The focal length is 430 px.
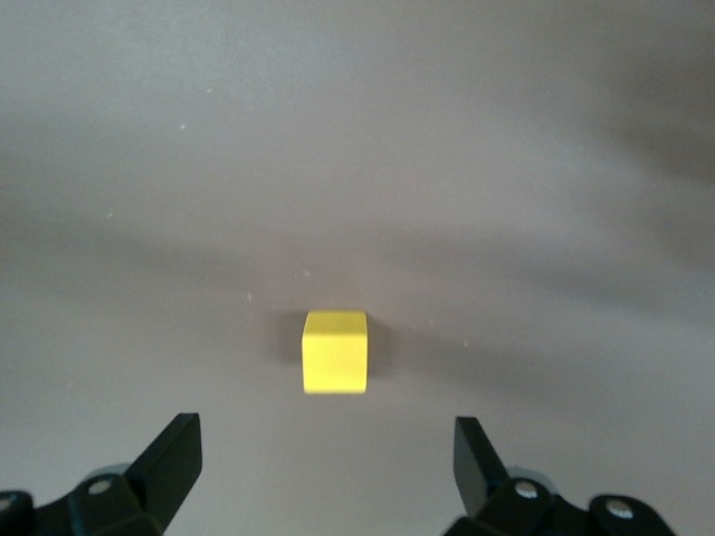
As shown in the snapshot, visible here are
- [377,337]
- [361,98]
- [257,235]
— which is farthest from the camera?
[377,337]

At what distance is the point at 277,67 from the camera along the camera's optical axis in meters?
0.31

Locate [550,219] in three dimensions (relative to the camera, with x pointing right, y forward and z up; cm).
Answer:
(15.3, 34.6, 4.0)

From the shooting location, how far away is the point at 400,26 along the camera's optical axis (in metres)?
0.31

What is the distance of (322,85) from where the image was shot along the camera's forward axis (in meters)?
0.32

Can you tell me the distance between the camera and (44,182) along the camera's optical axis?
339 millimetres

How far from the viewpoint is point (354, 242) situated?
1.158 feet

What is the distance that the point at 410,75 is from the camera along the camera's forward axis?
0.32 meters

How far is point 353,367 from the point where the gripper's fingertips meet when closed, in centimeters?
16.7

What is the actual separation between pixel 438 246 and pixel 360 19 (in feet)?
0.58

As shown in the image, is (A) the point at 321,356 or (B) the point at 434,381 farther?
(B) the point at 434,381

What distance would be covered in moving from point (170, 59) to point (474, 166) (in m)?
0.24

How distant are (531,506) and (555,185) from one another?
29.2 cm

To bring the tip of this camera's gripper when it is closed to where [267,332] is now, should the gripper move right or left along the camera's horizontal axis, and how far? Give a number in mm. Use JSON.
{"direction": "left", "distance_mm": 70}

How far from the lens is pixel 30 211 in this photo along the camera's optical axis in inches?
13.63

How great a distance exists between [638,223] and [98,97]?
431 millimetres

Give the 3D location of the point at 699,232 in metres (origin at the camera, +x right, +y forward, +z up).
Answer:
(0.277, 0.349, 0.030)

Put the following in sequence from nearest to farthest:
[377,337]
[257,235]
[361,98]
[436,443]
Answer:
[361,98]
[257,235]
[377,337]
[436,443]

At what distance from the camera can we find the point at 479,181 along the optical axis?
0.34m

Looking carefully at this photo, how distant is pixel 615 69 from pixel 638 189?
93 mm

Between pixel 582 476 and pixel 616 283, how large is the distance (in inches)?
7.88

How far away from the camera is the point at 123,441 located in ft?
1.35

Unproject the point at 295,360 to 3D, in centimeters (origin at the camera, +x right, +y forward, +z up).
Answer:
(-5.8, 38.5, -8.0)

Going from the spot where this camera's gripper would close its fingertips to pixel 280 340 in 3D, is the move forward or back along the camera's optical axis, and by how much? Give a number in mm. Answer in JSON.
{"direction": "forward", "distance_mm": 215}

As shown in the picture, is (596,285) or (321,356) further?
(596,285)

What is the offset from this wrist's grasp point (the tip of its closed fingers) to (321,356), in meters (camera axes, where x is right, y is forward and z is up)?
(-0.019, 0.164, -0.006)
